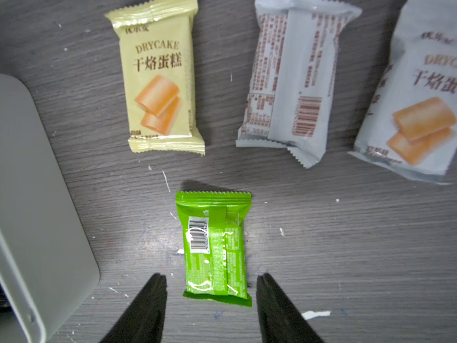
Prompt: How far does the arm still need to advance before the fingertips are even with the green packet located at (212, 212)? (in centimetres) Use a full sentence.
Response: Measured along the approach axis, the fingertips are short of the green packet located at (212, 212) by 4.8 cm.

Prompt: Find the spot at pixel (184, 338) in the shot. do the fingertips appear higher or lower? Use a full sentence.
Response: The fingertips are higher in the shot.

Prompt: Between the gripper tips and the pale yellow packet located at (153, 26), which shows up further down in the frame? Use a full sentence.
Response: The gripper tips are further down in the frame.

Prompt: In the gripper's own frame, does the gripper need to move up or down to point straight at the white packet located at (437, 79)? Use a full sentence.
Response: For pointing at the white packet located at (437, 79), the required vertical shift in the gripper's frame is up.

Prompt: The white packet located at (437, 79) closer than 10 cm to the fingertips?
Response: no

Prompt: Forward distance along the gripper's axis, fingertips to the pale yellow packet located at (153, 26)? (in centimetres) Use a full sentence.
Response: Along where the gripper points, the separation between its tips and the pale yellow packet located at (153, 26) is 7.5 cm.

